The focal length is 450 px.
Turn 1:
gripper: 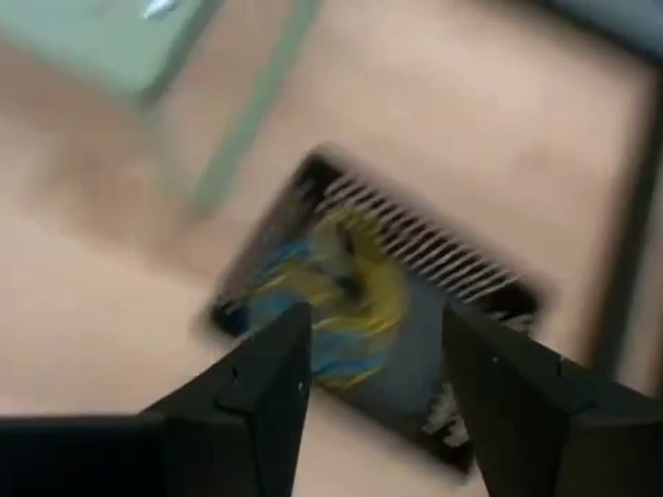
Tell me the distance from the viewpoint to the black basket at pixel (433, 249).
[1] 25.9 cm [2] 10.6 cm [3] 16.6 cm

1

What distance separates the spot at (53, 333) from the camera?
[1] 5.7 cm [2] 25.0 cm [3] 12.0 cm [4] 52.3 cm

2

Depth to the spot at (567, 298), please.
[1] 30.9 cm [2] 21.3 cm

1

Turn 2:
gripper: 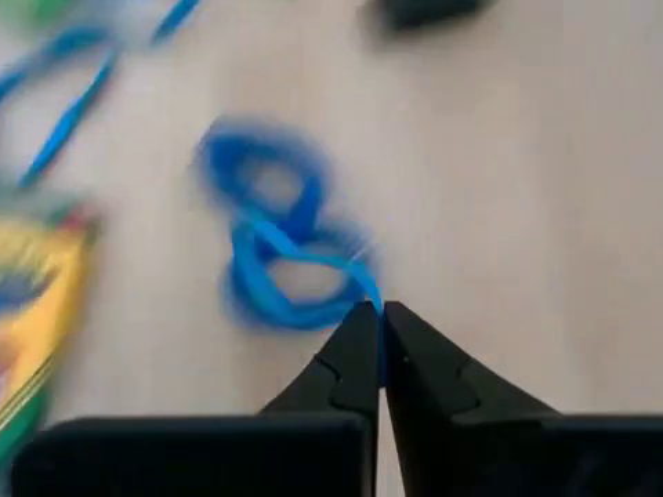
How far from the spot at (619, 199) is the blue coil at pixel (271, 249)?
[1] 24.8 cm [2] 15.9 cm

2

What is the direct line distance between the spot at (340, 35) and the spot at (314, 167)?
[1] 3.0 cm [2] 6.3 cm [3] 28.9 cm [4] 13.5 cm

2

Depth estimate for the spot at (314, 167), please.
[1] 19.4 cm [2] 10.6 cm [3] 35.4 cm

1

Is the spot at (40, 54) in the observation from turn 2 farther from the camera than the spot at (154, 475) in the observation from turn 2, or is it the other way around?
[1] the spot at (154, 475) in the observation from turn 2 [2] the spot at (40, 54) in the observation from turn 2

2

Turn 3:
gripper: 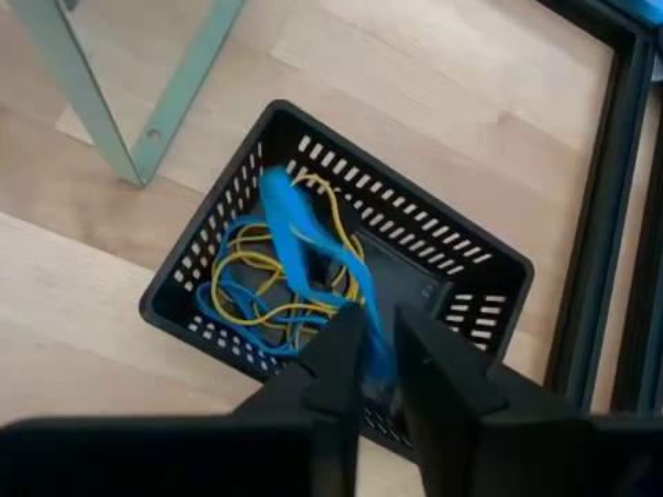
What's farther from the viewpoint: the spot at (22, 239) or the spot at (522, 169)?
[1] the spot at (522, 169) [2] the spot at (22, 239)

1

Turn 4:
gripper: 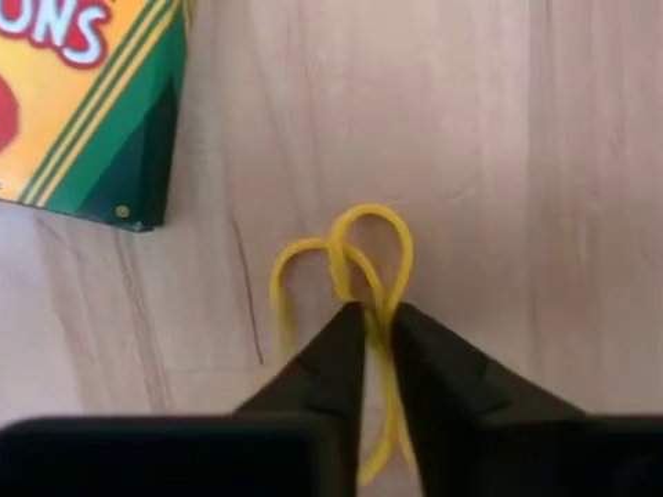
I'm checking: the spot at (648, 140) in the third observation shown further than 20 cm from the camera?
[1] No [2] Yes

2

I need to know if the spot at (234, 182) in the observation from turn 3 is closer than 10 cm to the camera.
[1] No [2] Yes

1

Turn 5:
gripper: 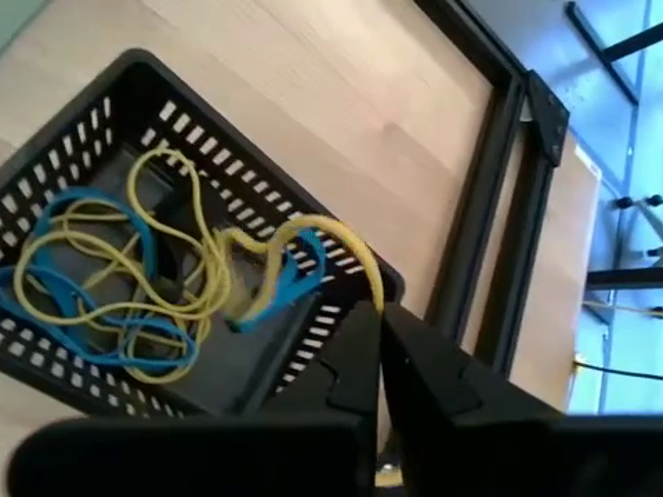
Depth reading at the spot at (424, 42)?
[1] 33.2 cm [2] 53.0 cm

1

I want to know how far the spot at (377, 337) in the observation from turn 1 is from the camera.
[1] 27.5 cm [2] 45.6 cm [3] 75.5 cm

1

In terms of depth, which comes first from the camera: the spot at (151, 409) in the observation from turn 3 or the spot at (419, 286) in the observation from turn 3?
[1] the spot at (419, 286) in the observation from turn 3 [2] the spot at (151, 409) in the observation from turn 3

2

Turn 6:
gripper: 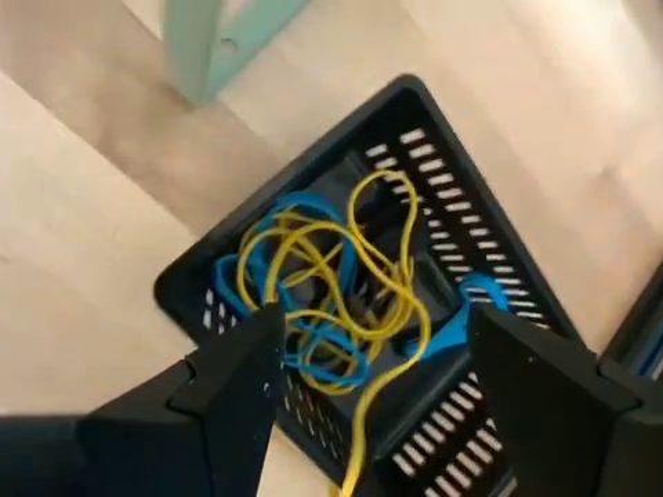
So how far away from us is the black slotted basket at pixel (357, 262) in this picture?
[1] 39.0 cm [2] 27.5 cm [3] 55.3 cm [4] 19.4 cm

4

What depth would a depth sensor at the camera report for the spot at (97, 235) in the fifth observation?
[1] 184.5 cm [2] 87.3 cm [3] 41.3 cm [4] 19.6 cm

4

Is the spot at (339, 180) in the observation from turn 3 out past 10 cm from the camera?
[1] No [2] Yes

2

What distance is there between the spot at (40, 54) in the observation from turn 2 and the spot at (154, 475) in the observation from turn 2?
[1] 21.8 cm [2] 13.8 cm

1

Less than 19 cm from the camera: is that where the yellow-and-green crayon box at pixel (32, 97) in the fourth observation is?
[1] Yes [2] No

1

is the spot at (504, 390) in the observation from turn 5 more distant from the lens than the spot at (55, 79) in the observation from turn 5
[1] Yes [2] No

2

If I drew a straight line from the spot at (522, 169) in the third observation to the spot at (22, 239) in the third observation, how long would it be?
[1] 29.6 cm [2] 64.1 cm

1

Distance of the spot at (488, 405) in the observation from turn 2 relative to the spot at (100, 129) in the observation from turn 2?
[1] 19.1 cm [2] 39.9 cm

1

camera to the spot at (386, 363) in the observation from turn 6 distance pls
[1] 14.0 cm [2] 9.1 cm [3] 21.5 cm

3

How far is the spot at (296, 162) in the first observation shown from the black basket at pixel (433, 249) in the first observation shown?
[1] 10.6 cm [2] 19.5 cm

1

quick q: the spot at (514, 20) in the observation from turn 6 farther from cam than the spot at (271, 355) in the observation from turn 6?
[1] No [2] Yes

2

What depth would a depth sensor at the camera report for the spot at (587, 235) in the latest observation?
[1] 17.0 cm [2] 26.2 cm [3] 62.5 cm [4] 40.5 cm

2

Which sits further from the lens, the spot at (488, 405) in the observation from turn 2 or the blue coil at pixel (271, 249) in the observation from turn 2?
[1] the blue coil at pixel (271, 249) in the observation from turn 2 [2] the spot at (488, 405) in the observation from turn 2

1

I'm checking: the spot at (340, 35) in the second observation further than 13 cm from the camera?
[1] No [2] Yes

2

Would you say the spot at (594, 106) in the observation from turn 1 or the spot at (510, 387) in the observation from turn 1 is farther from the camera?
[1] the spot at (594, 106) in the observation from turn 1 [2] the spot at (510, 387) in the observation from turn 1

1

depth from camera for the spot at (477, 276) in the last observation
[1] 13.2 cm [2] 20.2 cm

2

